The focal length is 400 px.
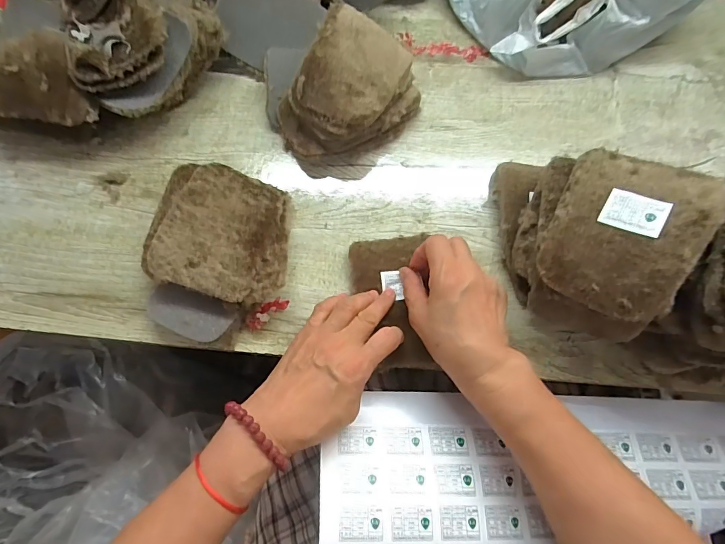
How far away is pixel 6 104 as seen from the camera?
0.391 m

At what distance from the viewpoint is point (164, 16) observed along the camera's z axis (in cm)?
39.7

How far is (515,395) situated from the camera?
29.8cm

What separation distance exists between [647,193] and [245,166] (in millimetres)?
365

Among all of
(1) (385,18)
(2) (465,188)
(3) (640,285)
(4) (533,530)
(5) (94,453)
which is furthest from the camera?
(5) (94,453)

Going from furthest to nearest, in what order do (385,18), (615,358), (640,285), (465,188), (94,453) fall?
1. (94,453)
2. (385,18)
3. (465,188)
4. (615,358)
5. (640,285)

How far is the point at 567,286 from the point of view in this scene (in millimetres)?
318

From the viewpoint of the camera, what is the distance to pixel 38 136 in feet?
1.394

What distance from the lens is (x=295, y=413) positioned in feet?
0.955

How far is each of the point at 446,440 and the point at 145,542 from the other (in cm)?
23.5

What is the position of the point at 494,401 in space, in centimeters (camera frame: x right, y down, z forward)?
(10.0, 9.8, 30.3)

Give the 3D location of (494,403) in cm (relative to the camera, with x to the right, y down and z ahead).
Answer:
(10.0, 10.1, 30.4)

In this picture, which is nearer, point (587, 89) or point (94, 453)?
point (587, 89)

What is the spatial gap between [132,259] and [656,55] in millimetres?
635

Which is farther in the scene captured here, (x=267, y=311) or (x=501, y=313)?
(x=267, y=311)

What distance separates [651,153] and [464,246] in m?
0.263

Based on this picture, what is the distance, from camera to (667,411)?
1.301 ft

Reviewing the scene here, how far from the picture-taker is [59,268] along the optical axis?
0.394 m

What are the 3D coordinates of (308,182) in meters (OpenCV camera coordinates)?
(-0.060, -0.098, 0.434)

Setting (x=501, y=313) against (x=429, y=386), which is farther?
(x=429, y=386)

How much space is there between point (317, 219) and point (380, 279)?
93 millimetres

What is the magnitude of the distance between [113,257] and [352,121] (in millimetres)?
279

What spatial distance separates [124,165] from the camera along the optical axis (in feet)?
1.408
